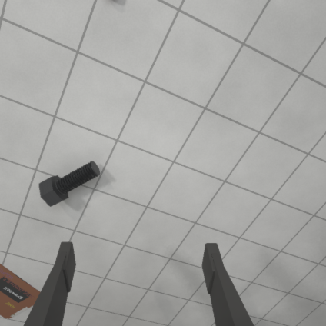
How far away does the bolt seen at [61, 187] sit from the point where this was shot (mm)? ~204 millimetres
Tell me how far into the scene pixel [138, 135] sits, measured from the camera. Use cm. ~20.8 centimetres
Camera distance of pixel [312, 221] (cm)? ~27.4 centimetres
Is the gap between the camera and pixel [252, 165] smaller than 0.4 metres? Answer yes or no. yes
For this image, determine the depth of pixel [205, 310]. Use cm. ~32.1 centimetres
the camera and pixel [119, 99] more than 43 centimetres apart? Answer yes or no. no
